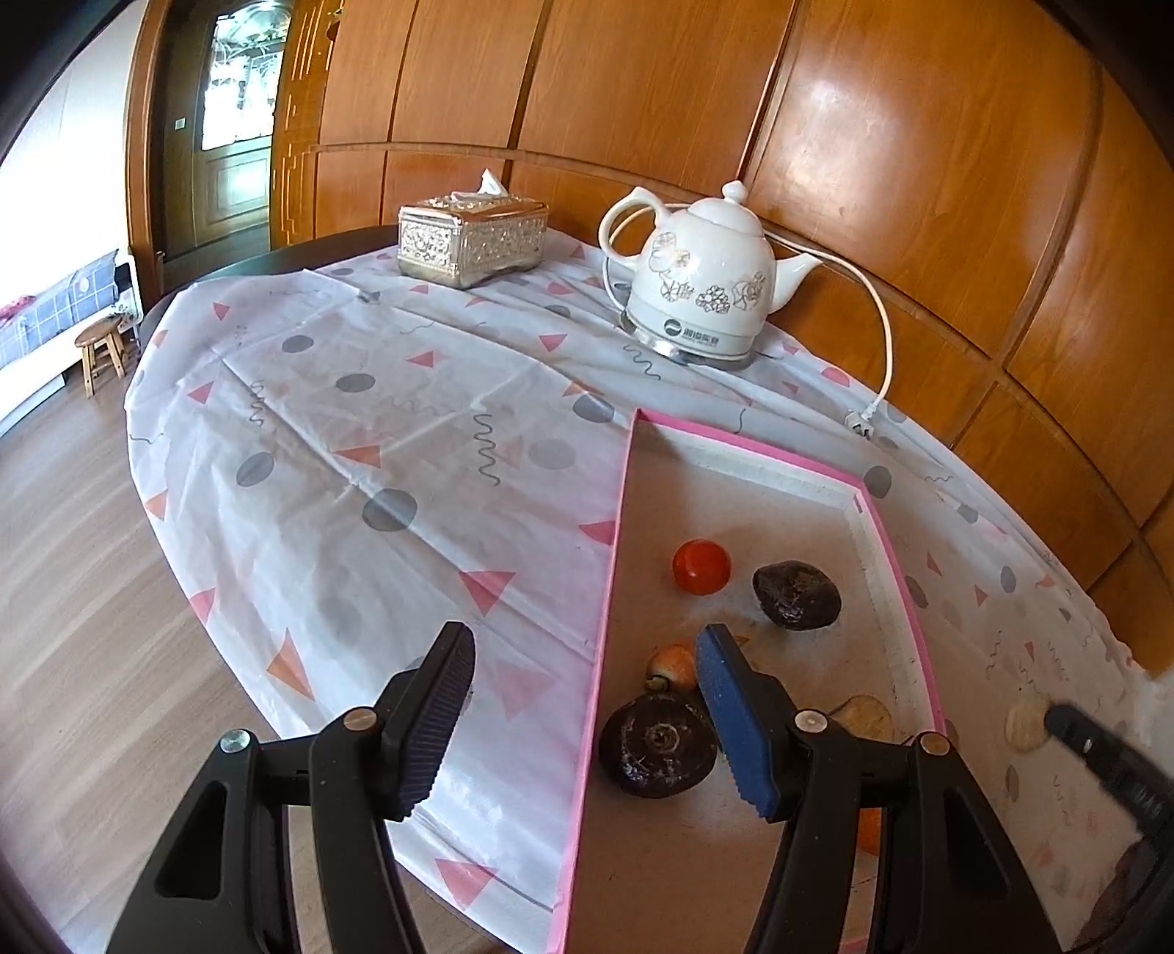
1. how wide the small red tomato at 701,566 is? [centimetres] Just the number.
3.0
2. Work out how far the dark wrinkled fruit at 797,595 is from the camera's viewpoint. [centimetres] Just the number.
20.4
